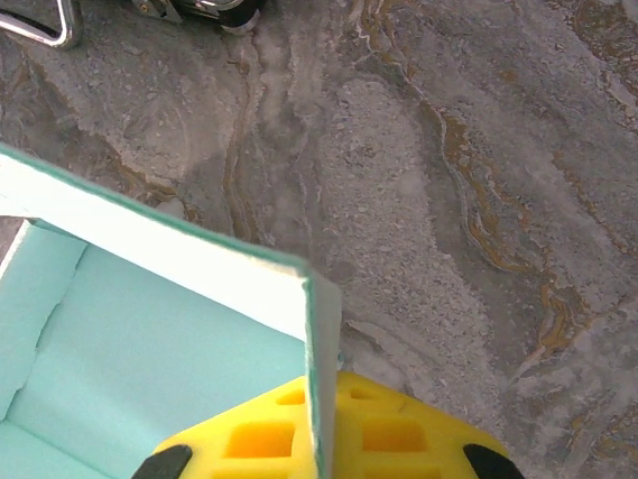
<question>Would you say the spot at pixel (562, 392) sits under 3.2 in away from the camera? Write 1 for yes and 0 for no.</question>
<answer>0</answer>
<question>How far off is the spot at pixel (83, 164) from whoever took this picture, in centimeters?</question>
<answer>Around 24.8 cm.</answer>
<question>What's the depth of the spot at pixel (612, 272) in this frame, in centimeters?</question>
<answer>19.8 cm or so.</answer>
